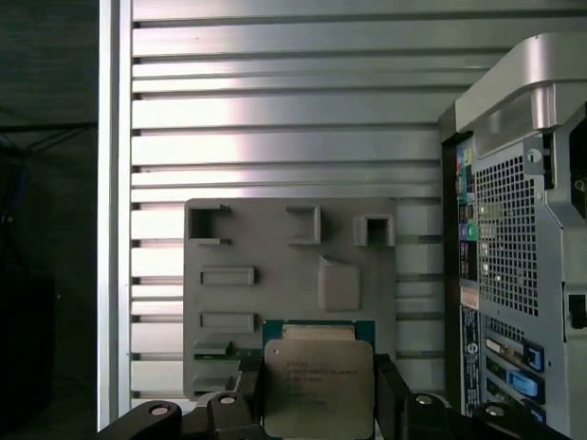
<question>distance camera the cpu @ (317, 389)</question>
<answer>14.6 cm</answer>
<question>distance camera the point at (331, 210)</question>
<answer>39.0 cm</answer>
<question>distance camera the point at (526, 124)</question>
<answer>25.0 cm</answer>
<question>distance camera the point at (112, 100)</question>
<answer>40.7 cm</answer>
<question>distance camera the point at (328, 35)</question>
<answer>40.4 cm</answer>
<question>distance camera the point at (179, 166)</question>
<answer>40.5 cm</answer>
